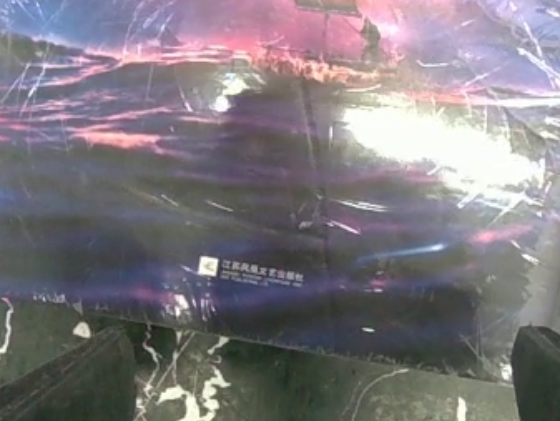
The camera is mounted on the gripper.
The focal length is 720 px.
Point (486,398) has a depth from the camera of 18.9 cm.
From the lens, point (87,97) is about 16.3 cm away.
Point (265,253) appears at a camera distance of 16.6 cm.
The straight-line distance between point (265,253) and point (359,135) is 3.5 cm.
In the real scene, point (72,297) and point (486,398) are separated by 11.0 cm, point to point.
